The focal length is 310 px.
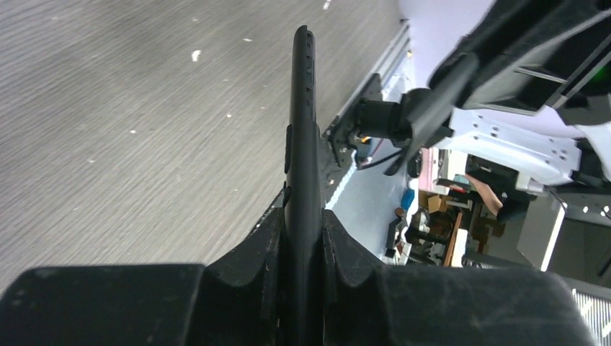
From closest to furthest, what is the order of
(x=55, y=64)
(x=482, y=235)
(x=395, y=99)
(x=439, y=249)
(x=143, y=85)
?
(x=55, y=64)
(x=143, y=85)
(x=395, y=99)
(x=439, y=249)
(x=482, y=235)

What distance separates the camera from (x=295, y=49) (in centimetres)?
15.4

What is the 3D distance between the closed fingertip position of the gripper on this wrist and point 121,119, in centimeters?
15.5

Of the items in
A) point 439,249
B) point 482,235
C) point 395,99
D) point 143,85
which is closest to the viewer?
point 143,85

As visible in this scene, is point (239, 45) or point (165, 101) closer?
point (165, 101)

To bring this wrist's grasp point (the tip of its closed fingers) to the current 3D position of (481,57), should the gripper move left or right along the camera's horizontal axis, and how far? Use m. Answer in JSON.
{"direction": "right", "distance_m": 0.095}

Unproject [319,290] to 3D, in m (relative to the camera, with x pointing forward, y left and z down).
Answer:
(0.092, -0.004, 0.035)

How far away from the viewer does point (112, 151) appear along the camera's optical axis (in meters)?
0.217

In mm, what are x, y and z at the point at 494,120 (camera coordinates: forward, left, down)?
(461, -282, -80)

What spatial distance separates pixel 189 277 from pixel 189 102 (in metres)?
0.253

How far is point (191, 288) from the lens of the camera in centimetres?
3.4

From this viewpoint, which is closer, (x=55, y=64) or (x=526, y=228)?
(x=55, y=64)

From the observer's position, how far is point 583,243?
4.595 meters

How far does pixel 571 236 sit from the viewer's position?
4704 millimetres

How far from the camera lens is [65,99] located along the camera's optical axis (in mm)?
188

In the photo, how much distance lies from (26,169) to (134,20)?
11.8cm

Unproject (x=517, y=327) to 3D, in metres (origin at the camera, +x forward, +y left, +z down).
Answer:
(0.030, -0.021, 0.015)

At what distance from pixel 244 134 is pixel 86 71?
0.152 meters

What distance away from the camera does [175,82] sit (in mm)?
248

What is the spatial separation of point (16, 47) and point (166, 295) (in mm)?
211

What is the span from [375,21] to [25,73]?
0.521 meters

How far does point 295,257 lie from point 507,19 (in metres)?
0.167

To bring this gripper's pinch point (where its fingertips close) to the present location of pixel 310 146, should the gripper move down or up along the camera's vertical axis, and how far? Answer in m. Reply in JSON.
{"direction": "up", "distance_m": 0.029}

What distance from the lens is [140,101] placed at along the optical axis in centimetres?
22.7

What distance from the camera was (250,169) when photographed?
1.117ft

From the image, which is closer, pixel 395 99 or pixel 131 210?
pixel 131 210

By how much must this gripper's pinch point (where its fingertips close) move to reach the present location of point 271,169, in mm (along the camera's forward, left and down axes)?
(222, 38, -24)
